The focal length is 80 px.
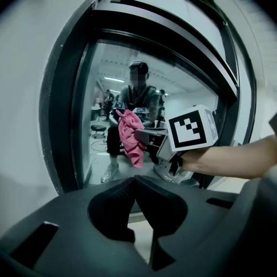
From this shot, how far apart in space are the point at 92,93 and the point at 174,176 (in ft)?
1.98

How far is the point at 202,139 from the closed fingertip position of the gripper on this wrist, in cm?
11.1

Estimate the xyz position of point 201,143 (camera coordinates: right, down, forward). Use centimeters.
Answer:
(10.0, 0.9, 11.3)

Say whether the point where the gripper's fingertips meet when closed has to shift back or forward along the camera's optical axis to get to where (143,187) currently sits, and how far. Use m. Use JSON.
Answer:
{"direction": "back", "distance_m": 0.026}

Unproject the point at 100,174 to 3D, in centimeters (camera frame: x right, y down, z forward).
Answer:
(-34.7, 34.3, 67.7)

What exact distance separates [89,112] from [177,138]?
53.2cm

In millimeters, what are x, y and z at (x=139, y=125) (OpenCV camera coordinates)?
(3, -42, 254)

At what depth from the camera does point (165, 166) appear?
190mm

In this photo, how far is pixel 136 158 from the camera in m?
0.23

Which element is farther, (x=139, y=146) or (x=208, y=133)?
(x=139, y=146)

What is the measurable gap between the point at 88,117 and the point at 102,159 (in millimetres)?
597

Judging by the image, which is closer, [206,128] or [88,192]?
[88,192]

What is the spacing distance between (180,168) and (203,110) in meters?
0.14

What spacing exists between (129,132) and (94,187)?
0.19 m

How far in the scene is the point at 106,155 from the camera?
1.01 m

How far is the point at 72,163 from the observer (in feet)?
0.81

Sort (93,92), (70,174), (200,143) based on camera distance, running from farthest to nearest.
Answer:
(93,92)
(70,174)
(200,143)

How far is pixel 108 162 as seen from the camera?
35.11 inches

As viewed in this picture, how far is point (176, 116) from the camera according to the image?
0.14 metres

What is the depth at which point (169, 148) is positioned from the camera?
157 millimetres

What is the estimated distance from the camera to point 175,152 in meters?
0.15

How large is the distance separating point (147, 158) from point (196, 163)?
3.431ft

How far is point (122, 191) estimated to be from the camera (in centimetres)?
7.4

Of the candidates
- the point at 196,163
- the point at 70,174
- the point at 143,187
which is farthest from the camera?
the point at 70,174

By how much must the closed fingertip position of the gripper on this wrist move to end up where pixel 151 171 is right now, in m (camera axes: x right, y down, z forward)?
(0.147, 0.325, 0.789)

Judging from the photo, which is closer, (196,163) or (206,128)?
(206,128)

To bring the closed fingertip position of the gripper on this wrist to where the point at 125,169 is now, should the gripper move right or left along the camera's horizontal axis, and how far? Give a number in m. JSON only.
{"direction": "left", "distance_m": 0.137}
